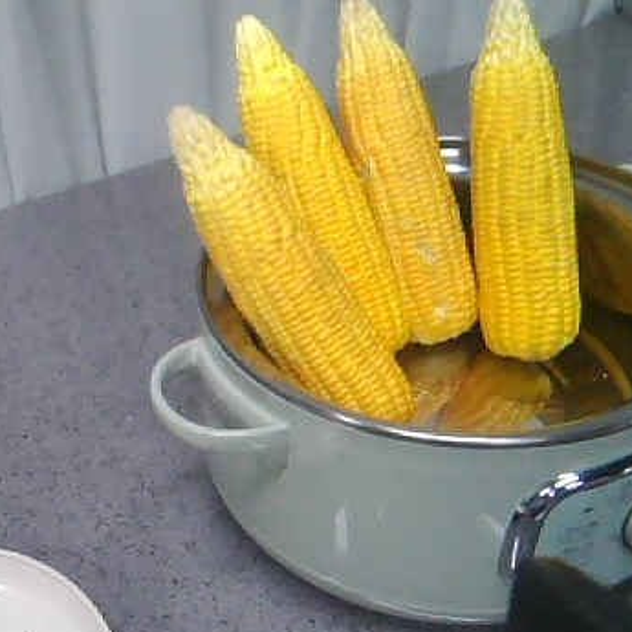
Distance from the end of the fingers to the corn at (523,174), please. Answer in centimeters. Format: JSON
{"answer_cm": 37.6}
